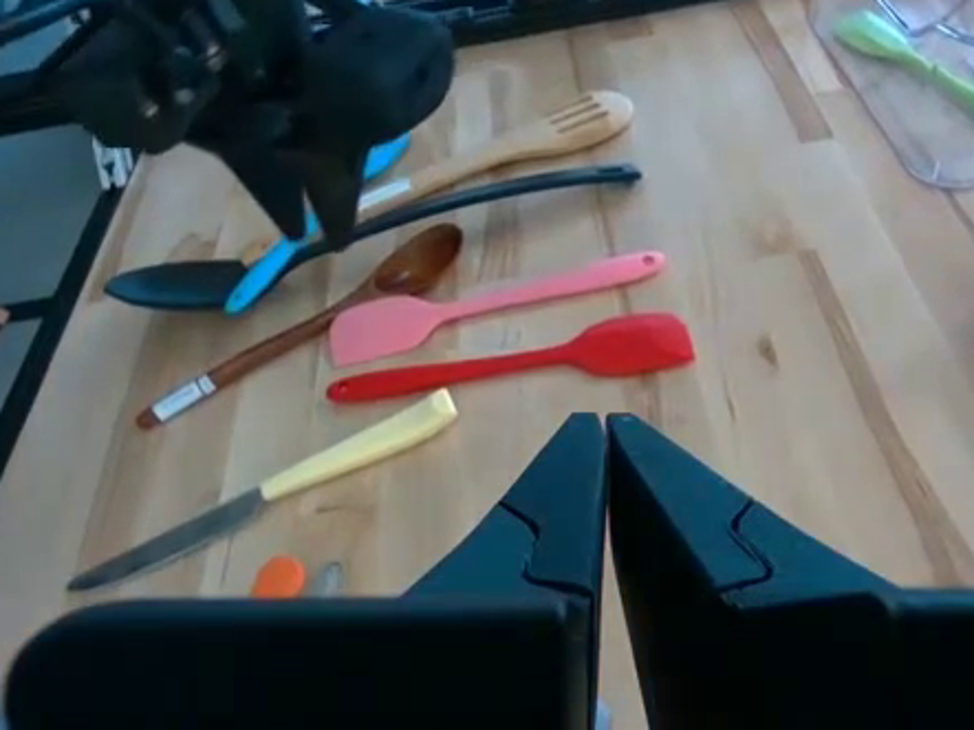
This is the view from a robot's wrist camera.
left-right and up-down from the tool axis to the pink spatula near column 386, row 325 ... 0.11 m left; 0.09 m down
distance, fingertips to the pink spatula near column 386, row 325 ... 0.34 m
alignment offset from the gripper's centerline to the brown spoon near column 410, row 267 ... 0.10 m left; 0.07 m down
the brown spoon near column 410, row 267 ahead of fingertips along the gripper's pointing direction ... 0.35 m
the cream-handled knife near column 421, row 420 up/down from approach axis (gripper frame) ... 0.12 m down
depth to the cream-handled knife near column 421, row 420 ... 0.38 m
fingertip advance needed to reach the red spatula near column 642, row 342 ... 0.28 m
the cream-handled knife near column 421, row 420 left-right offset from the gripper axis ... 0.08 m left
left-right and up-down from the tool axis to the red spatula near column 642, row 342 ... 0.04 m right; 0.09 m down
